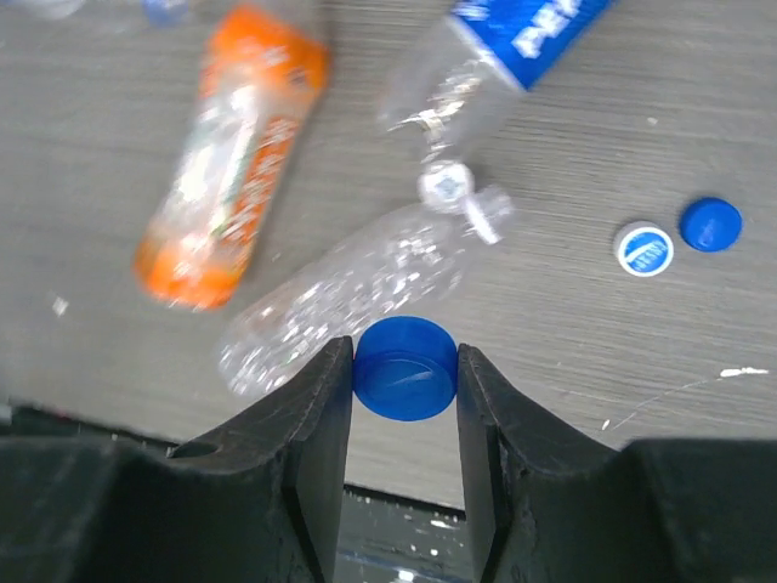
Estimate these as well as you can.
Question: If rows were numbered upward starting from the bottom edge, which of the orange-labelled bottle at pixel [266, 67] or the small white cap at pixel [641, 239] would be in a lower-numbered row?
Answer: The small white cap

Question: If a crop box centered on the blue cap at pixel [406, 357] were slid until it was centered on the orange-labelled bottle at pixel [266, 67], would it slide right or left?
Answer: Left

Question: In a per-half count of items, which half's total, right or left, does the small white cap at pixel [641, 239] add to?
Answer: Right

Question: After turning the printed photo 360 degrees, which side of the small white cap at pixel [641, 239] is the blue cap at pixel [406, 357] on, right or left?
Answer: Left

